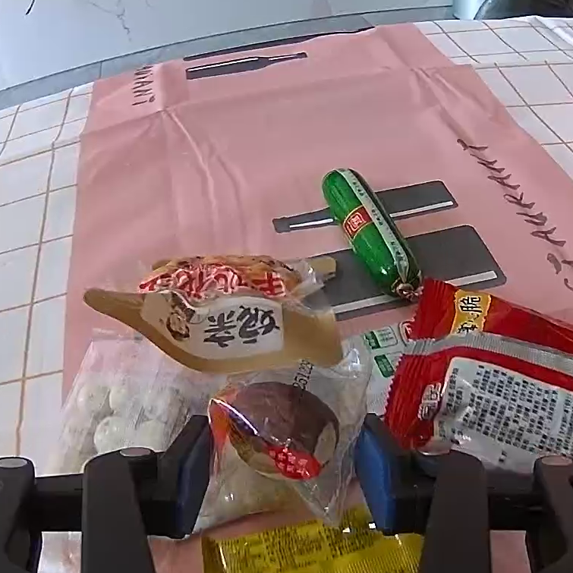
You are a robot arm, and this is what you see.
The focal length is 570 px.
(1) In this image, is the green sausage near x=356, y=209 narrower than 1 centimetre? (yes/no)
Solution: no
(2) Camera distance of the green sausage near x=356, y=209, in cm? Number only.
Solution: 26.4
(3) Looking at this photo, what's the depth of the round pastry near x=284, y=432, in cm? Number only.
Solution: 14.2
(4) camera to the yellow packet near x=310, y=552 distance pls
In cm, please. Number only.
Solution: 16.6
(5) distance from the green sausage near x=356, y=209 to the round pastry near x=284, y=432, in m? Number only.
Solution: 0.147
